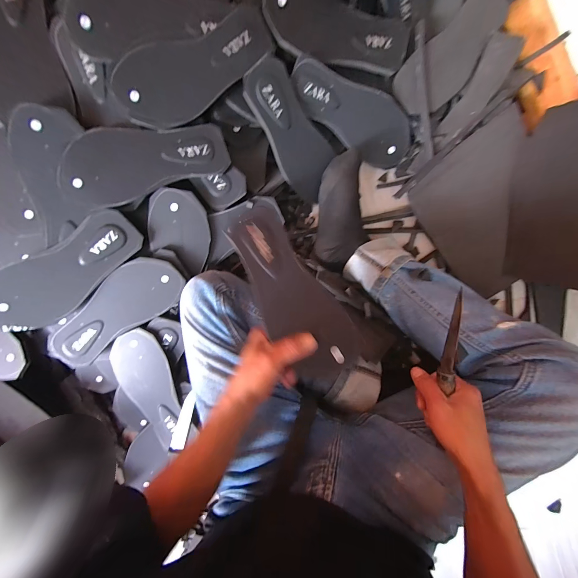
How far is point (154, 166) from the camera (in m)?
0.40
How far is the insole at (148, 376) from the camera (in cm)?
48.9
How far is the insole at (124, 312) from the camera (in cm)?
45.0
